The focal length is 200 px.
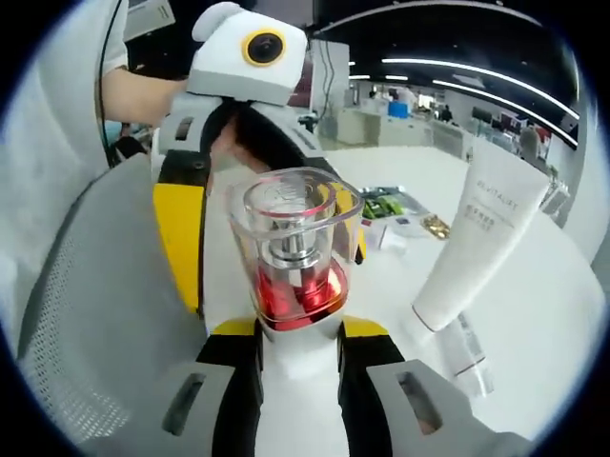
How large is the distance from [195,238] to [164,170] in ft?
0.123

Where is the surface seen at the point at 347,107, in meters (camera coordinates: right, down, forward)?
(0.882, -2.373, 3.323)

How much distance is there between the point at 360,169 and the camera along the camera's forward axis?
0.534 metres

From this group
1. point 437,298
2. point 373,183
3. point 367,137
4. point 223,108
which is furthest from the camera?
point 367,137

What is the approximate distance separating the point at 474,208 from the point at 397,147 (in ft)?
2.851

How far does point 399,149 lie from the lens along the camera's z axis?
76.3 centimetres

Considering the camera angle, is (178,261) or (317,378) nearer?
(178,261)

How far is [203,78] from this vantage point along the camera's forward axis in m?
0.087

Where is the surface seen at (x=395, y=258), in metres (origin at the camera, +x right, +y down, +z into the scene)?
(0.131, 0.041, 0.261)

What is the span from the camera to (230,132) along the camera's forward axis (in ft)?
0.440

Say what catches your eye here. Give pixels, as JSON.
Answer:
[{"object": "grey mesh chair", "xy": [86, 314]}, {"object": "tube", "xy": [481, 238]}]

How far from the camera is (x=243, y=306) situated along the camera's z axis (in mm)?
209

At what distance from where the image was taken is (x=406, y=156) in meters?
0.687

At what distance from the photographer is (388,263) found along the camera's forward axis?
255mm

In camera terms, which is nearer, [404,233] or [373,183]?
[404,233]

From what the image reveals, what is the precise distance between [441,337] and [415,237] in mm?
176

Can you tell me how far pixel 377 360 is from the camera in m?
0.065

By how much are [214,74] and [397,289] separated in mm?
272
